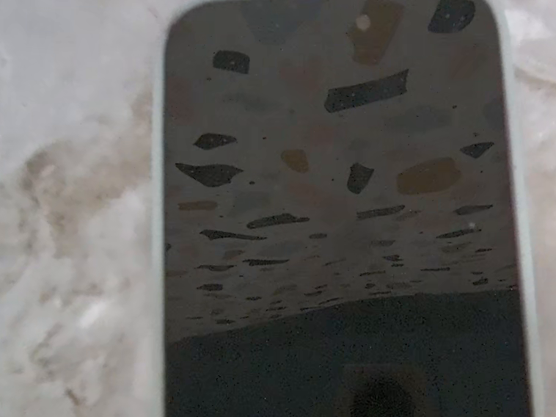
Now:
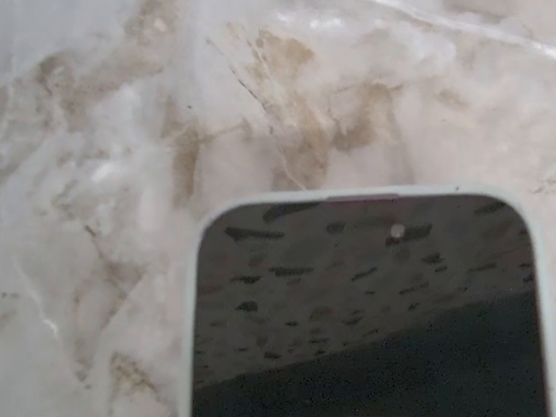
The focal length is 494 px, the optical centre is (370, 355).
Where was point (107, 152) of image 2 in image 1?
[100, 286]
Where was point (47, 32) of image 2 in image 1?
[38, 116]
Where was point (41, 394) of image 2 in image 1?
out of view
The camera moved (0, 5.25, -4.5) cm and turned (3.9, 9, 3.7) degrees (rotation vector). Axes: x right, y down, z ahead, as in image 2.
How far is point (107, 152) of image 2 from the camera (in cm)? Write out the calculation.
Match in image 1: (100, 286)
Lens distortion: small, but non-square pixels can throw off triangulation
Depth by eye ≈ 14.4 cm
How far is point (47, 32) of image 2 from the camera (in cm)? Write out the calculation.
Match in image 1: (38, 116)
Lens distortion: small, but non-square pixels can throw off triangulation
Depth by eye ≈ 14.9 cm
